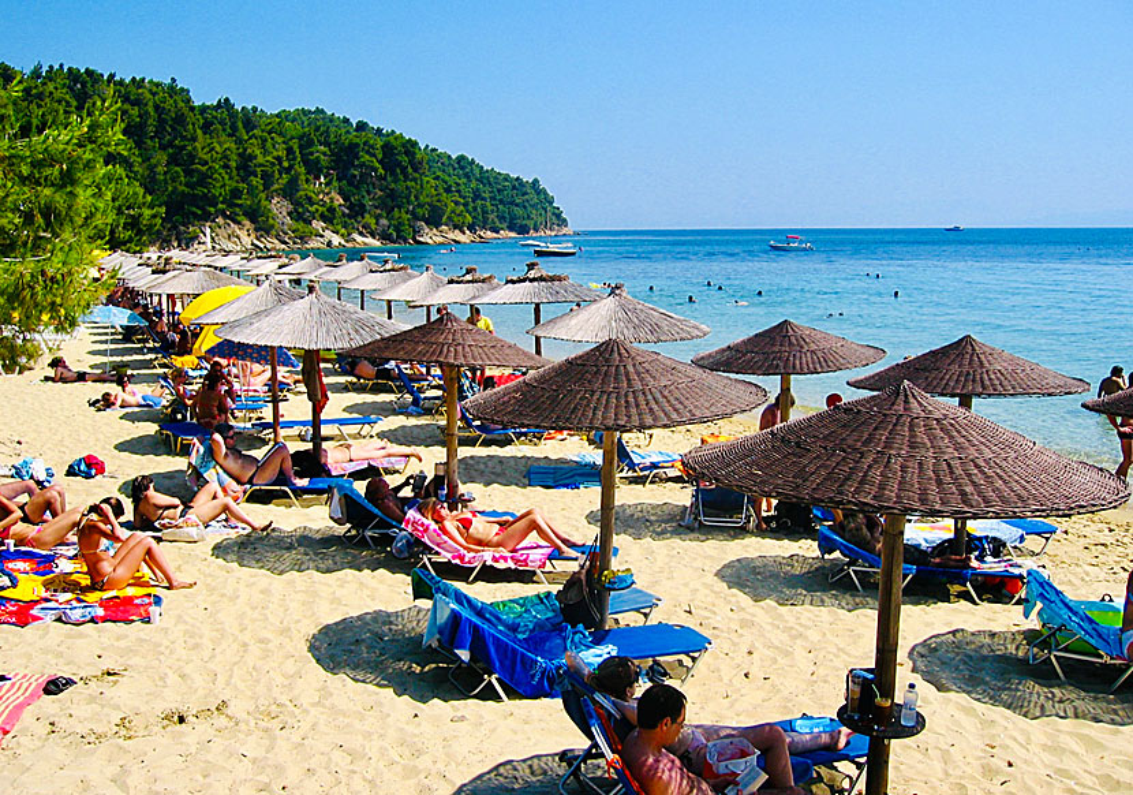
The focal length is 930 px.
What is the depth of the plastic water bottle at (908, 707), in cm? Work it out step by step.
Endpoints: (910, 682), (908, 728)
Actual span ≈ 18.4 cm
Span in the image = √((910 - 908)² + (728 - 682)²) = 46 px
Distance = focal length × actual span / span in the image = 930 × 18.4 / 46 = 372.0 cm
